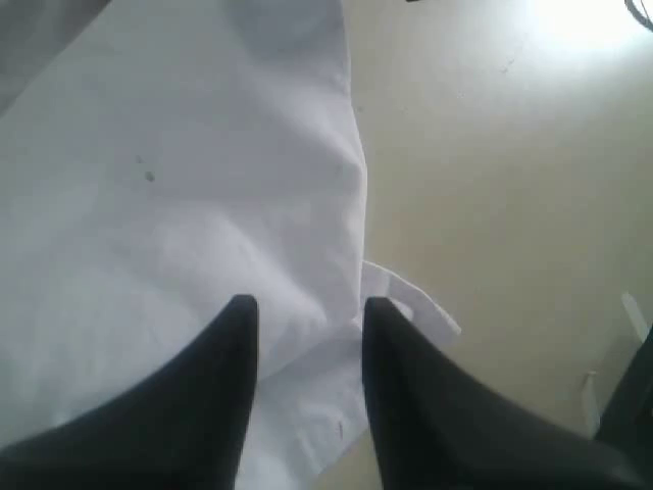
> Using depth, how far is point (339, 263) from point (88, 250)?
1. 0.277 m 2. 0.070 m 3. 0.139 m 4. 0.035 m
3.
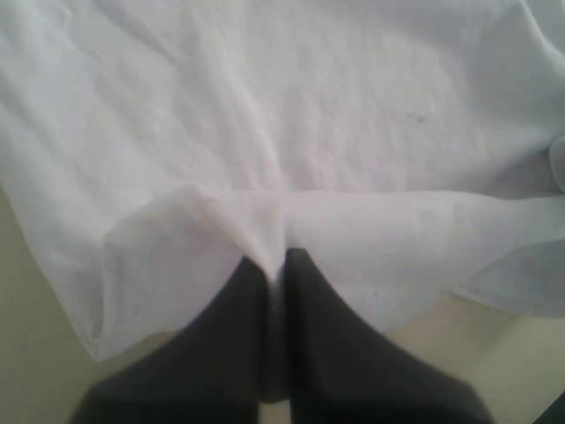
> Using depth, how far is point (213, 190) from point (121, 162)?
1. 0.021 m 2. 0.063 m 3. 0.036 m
3.
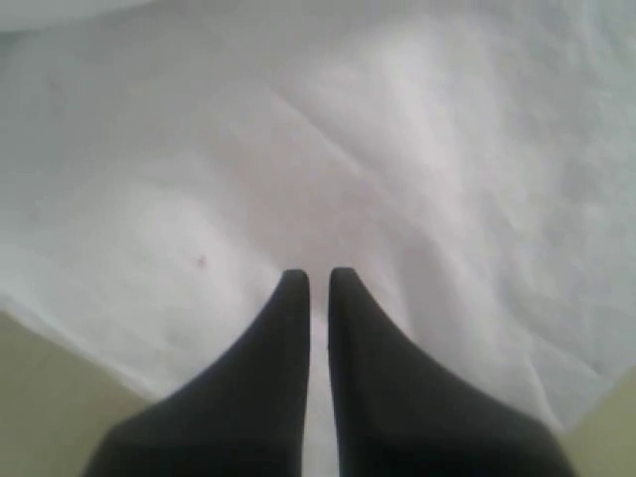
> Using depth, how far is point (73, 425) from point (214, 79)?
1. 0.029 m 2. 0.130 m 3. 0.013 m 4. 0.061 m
2.
